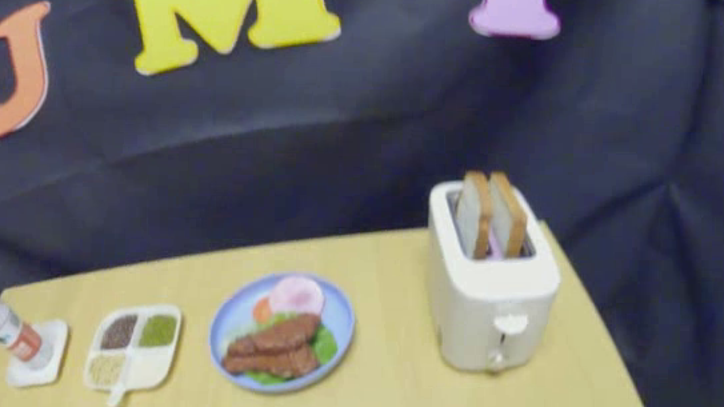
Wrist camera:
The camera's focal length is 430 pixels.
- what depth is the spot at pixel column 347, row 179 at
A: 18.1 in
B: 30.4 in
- B
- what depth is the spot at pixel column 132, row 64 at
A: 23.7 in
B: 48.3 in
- A
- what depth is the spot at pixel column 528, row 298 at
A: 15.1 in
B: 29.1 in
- A
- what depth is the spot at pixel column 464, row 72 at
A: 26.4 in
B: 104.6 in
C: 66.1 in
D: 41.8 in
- A
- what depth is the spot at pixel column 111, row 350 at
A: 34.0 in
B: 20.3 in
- B
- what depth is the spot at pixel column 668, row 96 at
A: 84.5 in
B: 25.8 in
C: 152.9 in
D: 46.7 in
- B
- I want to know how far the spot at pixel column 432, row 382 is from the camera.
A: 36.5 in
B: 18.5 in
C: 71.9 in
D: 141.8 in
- B
